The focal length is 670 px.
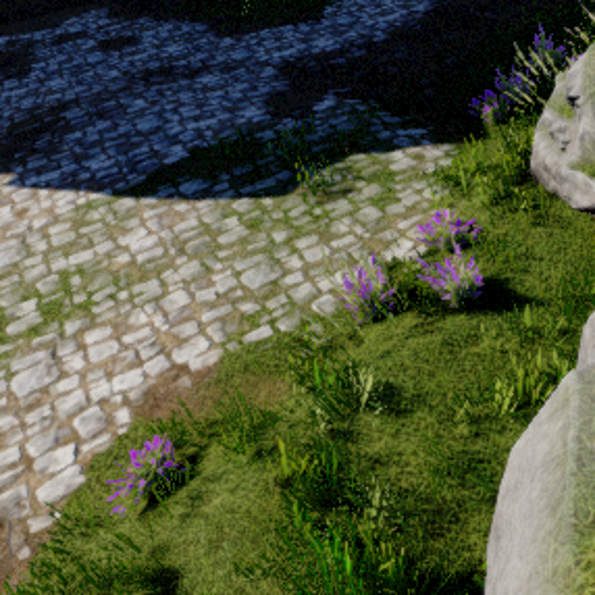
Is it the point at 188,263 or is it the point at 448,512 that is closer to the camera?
the point at 448,512

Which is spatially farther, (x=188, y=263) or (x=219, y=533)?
(x=188, y=263)

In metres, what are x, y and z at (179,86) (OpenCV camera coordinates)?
(-2.36, -4.50, 14.53)

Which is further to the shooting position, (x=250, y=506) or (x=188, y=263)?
(x=188, y=263)

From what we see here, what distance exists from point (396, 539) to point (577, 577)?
316 centimetres

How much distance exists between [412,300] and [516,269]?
1.20 m

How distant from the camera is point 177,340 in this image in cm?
813

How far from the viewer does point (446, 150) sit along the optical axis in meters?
10.3

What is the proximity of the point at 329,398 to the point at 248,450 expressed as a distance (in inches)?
35.3

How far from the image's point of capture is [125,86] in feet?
48.9

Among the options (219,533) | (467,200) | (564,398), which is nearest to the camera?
(564,398)

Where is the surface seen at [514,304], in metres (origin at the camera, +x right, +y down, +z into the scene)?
(2.06, 0.07, 6.02)

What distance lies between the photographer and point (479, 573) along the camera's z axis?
4.77 metres

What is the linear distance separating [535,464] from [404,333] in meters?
3.84

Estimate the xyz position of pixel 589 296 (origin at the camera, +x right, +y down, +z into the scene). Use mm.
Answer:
(2967, -9, 6328)

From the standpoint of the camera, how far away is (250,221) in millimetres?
9689

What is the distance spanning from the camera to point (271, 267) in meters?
8.77

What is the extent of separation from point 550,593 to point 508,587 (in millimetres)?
359

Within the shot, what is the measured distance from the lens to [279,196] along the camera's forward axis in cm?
1002

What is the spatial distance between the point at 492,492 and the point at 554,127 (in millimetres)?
4119

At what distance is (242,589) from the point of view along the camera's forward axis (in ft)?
17.2

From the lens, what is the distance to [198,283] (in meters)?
8.86

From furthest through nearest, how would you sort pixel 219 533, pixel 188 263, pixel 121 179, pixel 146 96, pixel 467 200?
pixel 146 96 > pixel 121 179 > pixel 188 263 > pixel 467 200 > pixel 219 533
